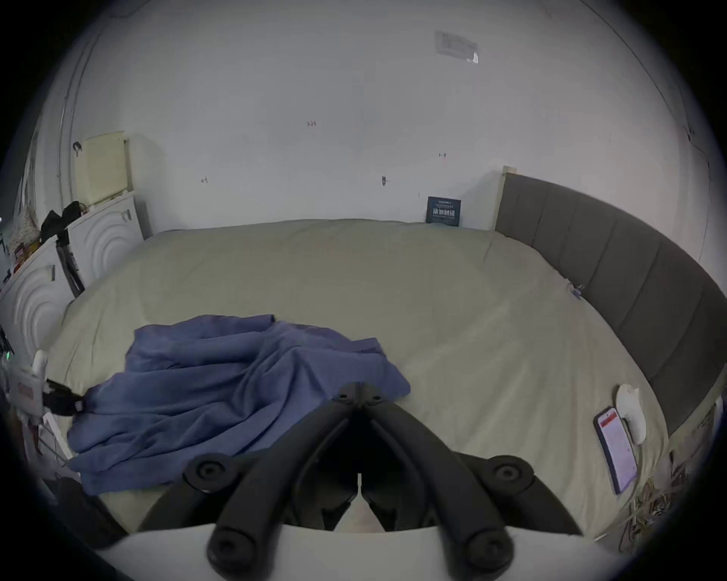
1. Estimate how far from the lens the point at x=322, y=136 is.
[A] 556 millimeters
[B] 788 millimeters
B
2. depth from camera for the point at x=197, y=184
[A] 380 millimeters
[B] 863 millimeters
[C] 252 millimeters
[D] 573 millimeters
B
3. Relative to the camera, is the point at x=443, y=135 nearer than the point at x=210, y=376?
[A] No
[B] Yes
A
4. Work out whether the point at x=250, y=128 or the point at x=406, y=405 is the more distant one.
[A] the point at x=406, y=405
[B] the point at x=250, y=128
B
